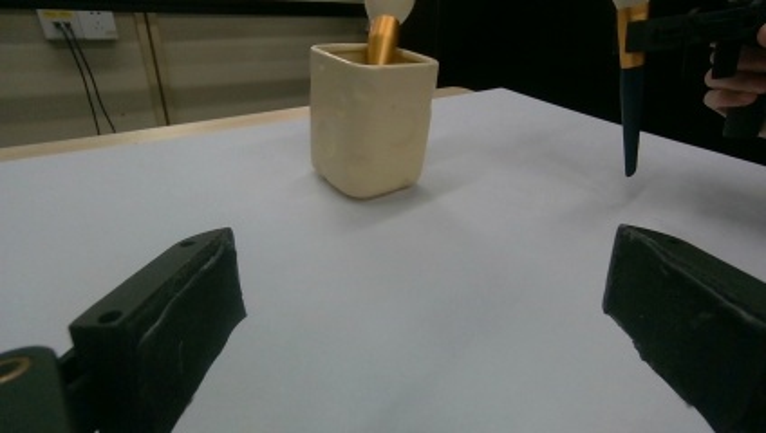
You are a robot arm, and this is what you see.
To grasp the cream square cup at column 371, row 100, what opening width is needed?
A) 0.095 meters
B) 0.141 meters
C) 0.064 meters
A)
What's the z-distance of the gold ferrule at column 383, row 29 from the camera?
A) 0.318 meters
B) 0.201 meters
A)
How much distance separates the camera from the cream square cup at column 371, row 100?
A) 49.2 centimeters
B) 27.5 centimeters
B)
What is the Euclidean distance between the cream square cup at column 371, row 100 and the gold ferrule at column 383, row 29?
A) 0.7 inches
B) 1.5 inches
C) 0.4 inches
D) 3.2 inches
D)
